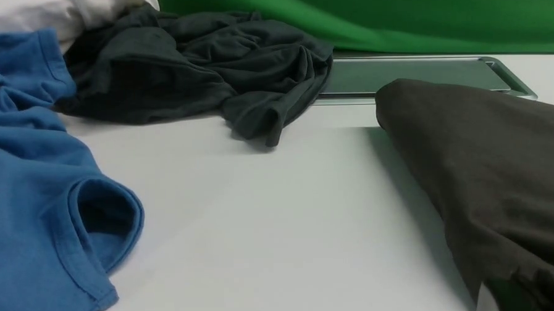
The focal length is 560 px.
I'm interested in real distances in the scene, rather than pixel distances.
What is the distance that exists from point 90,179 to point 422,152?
23.2cm

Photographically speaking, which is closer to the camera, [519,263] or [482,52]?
[519,263]

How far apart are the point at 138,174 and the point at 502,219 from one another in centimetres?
26.7

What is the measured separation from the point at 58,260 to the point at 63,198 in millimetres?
39

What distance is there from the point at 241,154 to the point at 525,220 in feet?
0.746

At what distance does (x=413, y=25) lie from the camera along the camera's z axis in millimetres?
632

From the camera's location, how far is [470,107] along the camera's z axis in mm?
442

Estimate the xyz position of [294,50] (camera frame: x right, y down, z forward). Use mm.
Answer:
(17, -101, 545)

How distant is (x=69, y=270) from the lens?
0.314 m

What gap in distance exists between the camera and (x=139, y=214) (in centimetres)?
35.4

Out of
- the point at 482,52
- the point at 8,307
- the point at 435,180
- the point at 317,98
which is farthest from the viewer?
the point at 482,52

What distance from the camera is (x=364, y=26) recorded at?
0.630 metres

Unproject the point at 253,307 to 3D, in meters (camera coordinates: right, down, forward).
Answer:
(-0.013, 0.087, 0.318)

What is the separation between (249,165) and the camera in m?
0.453

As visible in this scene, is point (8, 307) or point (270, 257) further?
point (270, 257)

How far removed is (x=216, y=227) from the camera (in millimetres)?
382

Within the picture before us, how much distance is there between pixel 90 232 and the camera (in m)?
0.357

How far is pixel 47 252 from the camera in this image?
1.053ft

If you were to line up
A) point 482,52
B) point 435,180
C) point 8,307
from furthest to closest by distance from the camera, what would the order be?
1. point 482,52
2. point 435,180
3. point 8,307

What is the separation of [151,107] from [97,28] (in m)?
0.099

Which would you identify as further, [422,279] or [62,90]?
[62,90]

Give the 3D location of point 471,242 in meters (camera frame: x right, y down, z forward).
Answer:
(0.118, 0.053, 0.329)

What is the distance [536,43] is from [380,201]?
1.236 ft
